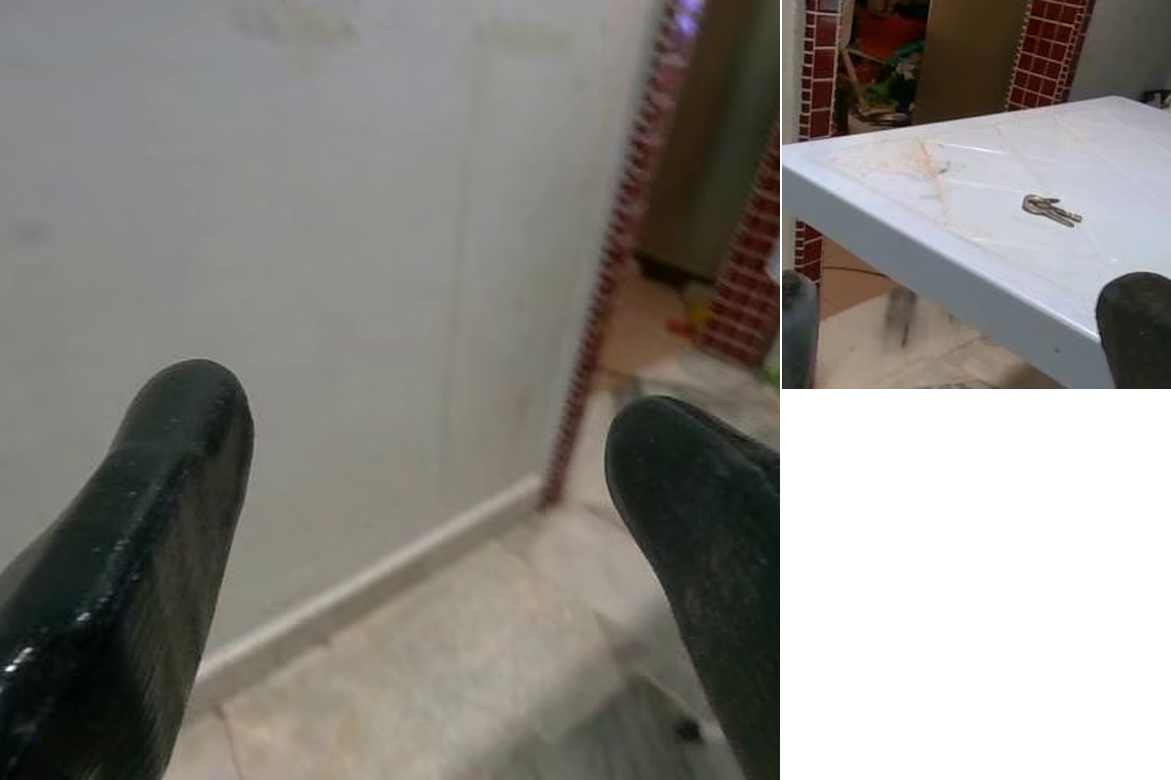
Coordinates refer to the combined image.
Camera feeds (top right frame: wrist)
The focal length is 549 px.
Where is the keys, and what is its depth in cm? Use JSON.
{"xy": [1050, 208], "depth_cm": 46.1}
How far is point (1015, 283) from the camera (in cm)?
34.6
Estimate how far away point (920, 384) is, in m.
1.256
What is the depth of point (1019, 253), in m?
0.386
